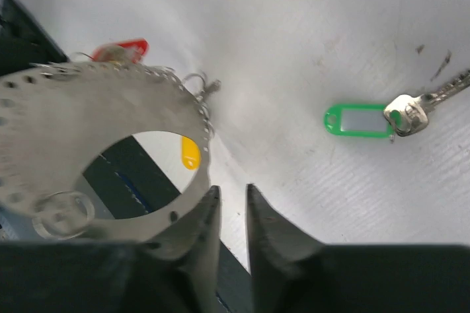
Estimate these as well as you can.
**Question:** A hand sweeping in sideways from the left side of the frame would come level with which one first, the yellow tag at pixel 193,156 or the silver key at pixel 405,113?
**Answer:** The yellow tag

**Question:** A person stands in front of the camera, facing it. Which of their hands, right or left, is farther from the silver key at pixel 405,113?
**Answer:** Right

